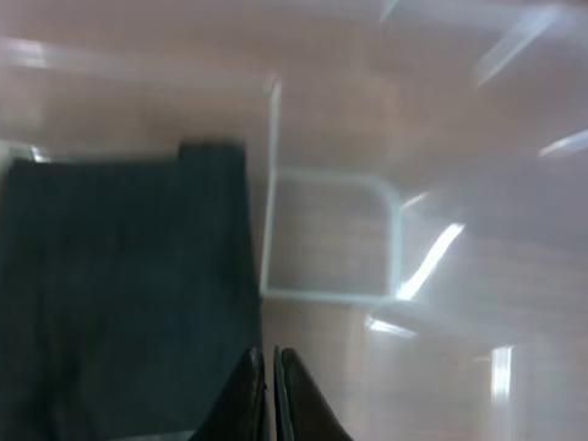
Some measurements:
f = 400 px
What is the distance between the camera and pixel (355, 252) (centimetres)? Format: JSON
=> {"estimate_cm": 23.4}
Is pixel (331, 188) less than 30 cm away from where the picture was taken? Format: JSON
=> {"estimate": true}
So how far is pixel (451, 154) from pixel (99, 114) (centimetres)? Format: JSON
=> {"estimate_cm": 21.4}
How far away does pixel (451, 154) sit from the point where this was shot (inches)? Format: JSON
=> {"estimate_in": 10.0}
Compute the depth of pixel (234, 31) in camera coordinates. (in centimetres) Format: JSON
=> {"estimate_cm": 24.5}
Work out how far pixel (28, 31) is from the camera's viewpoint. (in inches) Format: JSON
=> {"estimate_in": 8.9}
